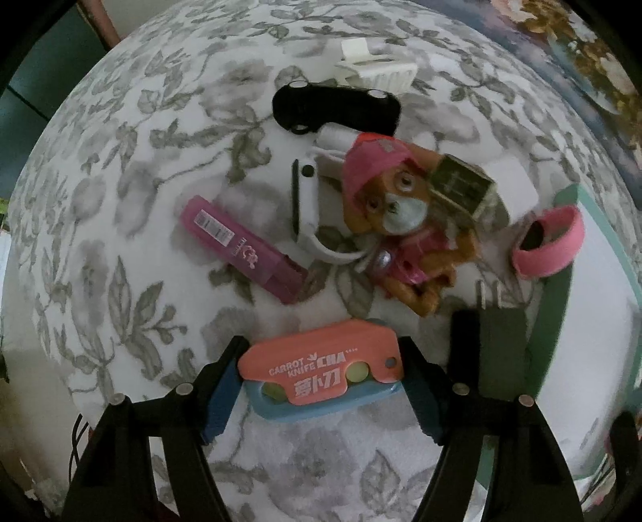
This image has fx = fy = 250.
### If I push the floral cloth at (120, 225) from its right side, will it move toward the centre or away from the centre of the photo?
Away from the centre.

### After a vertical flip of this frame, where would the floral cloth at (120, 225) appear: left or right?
Left.

